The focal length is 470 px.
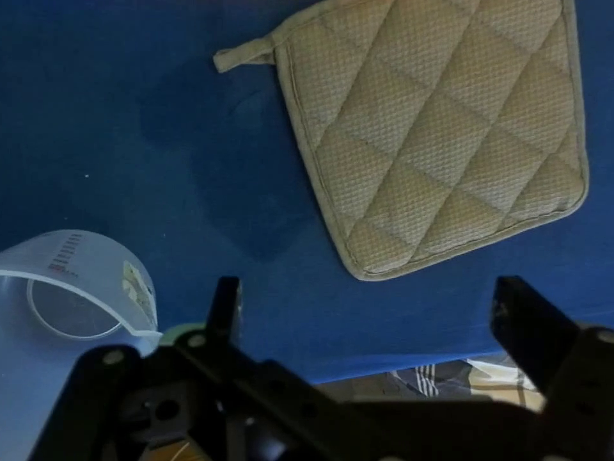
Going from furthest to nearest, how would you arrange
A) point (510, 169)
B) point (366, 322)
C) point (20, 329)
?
point (366, 322)
point (510, 169)
point (20, 329)

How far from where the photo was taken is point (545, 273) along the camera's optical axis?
421 millimetres

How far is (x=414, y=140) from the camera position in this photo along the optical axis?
0.346 m

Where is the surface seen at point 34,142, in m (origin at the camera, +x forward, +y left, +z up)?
(0.301, 0.180, 0.058)

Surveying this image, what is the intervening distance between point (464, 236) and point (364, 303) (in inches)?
3.77

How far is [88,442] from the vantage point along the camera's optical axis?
0.264ft

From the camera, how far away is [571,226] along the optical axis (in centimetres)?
41.0

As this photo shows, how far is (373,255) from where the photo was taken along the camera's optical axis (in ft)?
1.220

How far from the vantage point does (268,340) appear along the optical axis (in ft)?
1.272

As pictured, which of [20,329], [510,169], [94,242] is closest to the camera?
[94,242]

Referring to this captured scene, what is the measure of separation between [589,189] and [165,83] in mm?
346

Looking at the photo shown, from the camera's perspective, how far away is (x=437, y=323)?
1.338 feet

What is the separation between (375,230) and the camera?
0.365 m

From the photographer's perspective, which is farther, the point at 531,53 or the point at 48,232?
the point at 531,53

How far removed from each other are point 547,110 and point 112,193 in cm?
32.1

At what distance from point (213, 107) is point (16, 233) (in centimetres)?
16.4

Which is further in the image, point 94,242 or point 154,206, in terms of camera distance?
point 154,206

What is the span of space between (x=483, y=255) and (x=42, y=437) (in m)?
0.374

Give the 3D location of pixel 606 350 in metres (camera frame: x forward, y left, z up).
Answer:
(0.113, -0.070, -0.028)

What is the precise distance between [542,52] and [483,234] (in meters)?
0.138

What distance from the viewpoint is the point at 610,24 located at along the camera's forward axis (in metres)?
0.356

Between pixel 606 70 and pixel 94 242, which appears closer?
pixel 94 242

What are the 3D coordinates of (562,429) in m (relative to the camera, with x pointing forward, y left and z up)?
(0.079, -0.042, -0.032)
